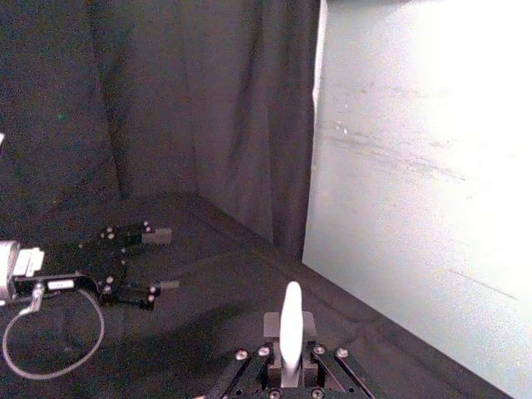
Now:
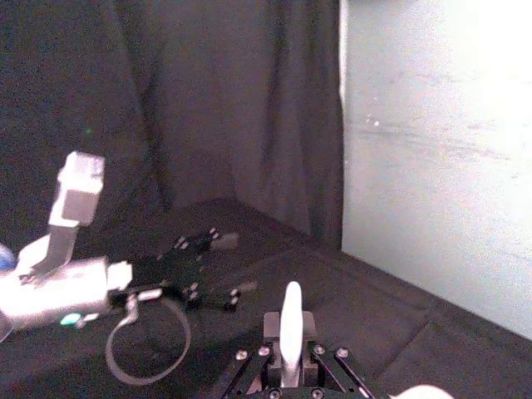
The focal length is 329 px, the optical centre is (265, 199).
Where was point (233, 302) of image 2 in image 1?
[150, 299]
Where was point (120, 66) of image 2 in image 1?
[82, 44]
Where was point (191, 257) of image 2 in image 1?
[115, 249]
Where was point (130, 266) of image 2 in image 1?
[42, 253]
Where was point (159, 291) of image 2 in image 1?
[71, 281]
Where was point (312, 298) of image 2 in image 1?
[249, 302]
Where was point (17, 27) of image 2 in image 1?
out of view
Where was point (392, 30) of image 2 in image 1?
[367, 39]
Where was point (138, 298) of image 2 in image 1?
[47, 288]
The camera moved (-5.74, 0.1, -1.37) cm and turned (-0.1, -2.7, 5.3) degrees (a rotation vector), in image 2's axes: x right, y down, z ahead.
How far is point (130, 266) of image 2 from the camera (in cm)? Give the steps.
Same point in image 1: (42, 253)
Lens distortion: small
With the camera's turn undone = (42, 253) rotated by (0.1, 2.7, -5.3) degrees = (70, 270)
Parallax in x = 70 - 130 = -60 px
Pixels from centre = 70 - 265 = -195 px
Depth = (focal length * move right - pixels from centre * move ahead) / parallax = (329 * (-5.74) - (-195) * (-1.37)) / (-60) = (-1888.46 - 267.15) / (-60) = -2155.61 / (-60) = 35.9 cm
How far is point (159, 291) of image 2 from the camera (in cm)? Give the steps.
Same point in image 1: (71, 281)
Lens distortion: small
With the camera's turn undone = (71, 281) rotated by (0.1, 2.7, -5.3) degrees = (99, 295)
Parallax in x = 99 - 159 = -60 px
Pixels from centre = 99 - 265 = -166 px
Depth = (focal length * move right - pixels from centre * move ahead) / parallax = (329 * (-5.74) - (-166) * (-1.37)) / (-60) = (-1888.46 - 227.42) / (-60) = -2115.88 / (-60) = 35.3 cm
